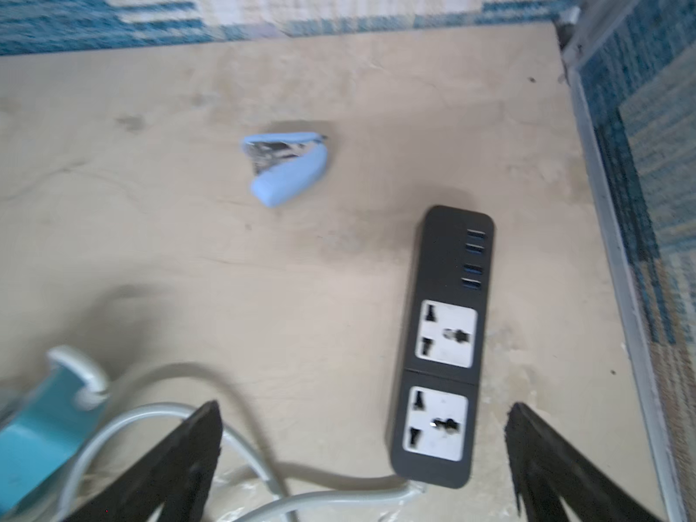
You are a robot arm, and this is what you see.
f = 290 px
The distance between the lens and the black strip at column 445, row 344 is 18.5 centimetres.
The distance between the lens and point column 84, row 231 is 23.9 centimetres.
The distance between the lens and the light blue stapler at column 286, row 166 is 21.4 centimetres.
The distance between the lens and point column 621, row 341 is 20.7 centimetres.
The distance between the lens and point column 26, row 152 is 25.3 centimetres.
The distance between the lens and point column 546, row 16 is 26.3 centimetres.
